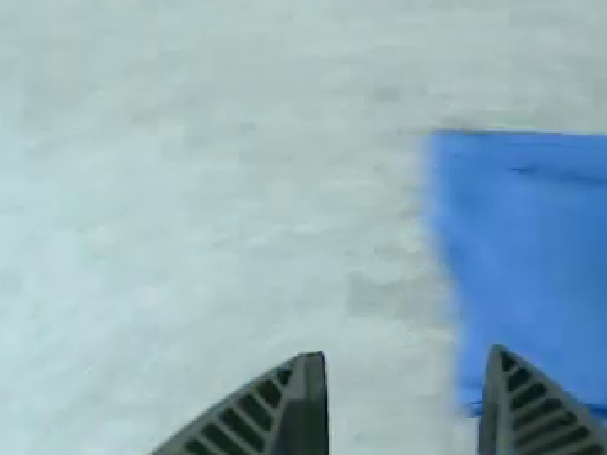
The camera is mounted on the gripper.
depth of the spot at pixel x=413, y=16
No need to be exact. 15 inches
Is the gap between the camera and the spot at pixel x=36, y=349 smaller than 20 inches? Yes
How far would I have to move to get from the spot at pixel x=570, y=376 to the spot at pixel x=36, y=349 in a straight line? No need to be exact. 10 inches
